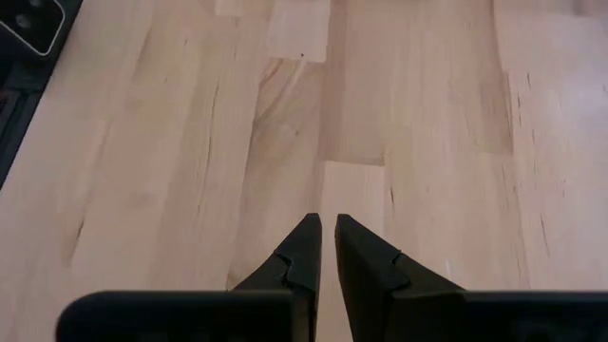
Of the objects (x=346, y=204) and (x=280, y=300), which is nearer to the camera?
(x=280, y=300)

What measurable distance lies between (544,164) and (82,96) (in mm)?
327

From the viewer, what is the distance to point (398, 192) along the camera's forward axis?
20.2cm

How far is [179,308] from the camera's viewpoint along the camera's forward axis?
0.115ft

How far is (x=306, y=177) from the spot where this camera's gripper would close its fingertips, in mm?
95

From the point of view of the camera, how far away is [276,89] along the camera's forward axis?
222mm

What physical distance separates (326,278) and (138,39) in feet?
0.72

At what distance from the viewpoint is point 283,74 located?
0.23 m

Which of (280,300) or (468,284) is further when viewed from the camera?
(468,284)

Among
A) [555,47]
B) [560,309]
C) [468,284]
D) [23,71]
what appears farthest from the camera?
[555,47]

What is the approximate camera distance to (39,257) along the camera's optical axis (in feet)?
0.58

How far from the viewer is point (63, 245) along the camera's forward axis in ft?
0.59

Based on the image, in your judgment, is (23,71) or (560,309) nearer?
(560,309)

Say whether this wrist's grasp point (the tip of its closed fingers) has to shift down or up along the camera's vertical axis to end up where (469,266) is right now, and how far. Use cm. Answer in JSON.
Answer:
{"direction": "down", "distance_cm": 4.0}

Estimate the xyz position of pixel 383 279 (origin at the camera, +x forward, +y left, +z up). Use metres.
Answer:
(0.065, -0.017, -0.023)

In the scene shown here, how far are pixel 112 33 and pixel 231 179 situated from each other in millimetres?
149

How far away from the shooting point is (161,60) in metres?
0.23

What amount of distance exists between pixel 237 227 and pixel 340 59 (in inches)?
5.70

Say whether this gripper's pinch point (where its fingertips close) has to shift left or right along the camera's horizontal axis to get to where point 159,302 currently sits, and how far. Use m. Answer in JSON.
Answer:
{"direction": "left", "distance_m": 0.027}

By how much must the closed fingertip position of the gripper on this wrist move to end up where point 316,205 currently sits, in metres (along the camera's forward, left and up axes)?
(0.087, 0.001, -0.003)

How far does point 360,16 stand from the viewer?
0.814 ft

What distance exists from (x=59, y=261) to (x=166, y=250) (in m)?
0.06

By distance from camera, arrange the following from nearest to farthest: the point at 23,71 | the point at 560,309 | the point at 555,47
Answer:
the point at 560,309, the point at 23,71, the point at 555,47

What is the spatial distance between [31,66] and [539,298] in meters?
0.29

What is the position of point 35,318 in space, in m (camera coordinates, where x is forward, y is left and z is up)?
(0.168, 0.146, -0.080)

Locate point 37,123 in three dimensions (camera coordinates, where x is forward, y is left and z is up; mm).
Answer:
(204, 176, 32)

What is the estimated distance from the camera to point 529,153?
0.711 ft
